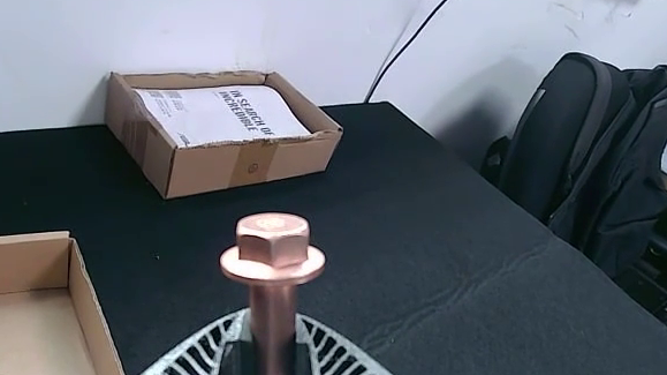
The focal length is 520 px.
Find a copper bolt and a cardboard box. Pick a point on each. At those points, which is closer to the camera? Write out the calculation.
Copper bolt: pixel (272, 259), depth ≈ 10.8 cm
Cardboard box: pixel (180, 172), depth ≈ 41.1 cm
Compare the depths: 10.8 < 41.1
Answer: copper bolt
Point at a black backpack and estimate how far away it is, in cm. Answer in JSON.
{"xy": [603, 187], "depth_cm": 104.9}
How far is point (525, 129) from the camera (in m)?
0.93
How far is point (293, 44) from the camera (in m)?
0.55
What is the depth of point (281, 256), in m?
0.11
